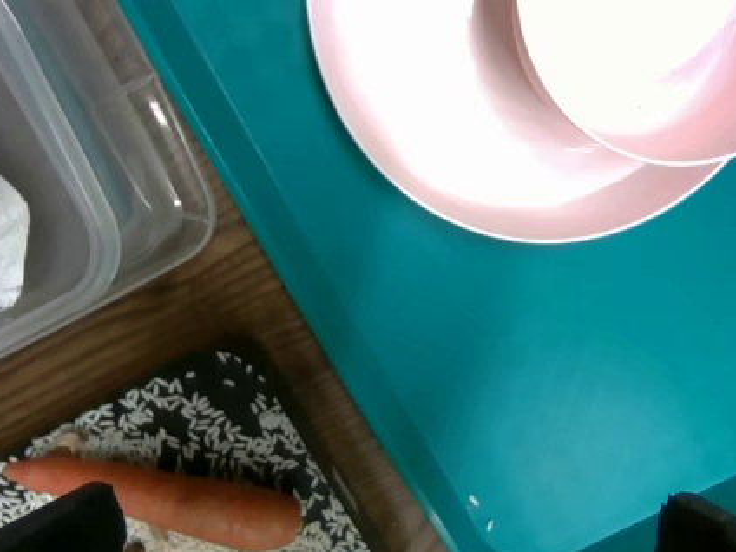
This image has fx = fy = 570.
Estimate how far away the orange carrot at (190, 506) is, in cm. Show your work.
Actual size ≈ 13.1 cm
Endpoints: (6, 469), (298, 528)
Apparent size = √((298 - 6)² + (528 - 469)²) = 298 px
Distance from the camera = focal length × actual size / apparent size = 570 × 13.1 / 298 = 25.1 cm
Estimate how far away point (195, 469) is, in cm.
26.9
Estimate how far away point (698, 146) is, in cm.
20.7
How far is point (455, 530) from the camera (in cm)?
27.1
